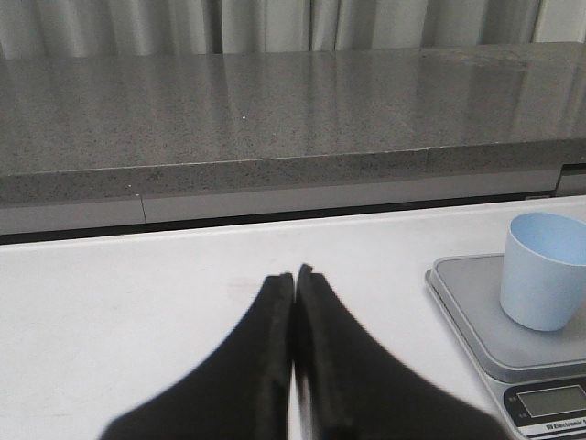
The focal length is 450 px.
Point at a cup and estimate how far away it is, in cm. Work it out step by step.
Pixel: (544, 266)
Edges: (542, 213), (542, 330)
Size in pixels = 330 − 213 = 117 px
Physical size ≈ 10.0 cm
Depth = focal length × physical size / size in pixels = 450 × 10.0 / 117 = 38.5 cm
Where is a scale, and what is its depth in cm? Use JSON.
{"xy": [532, 370], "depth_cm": 35.8}
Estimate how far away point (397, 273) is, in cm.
51.3
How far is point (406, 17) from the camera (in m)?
1.140
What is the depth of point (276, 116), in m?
0.693
